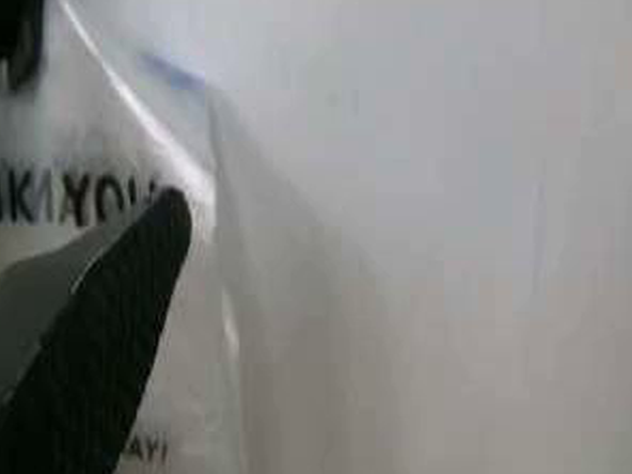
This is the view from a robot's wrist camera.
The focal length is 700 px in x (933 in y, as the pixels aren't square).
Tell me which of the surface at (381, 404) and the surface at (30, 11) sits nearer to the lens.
The surface at (30, 11).
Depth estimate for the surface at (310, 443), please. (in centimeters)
59.0 centimeters.
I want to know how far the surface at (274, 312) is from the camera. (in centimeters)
56.8 centimeters.
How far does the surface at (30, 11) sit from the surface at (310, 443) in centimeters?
32.2 centimeters.
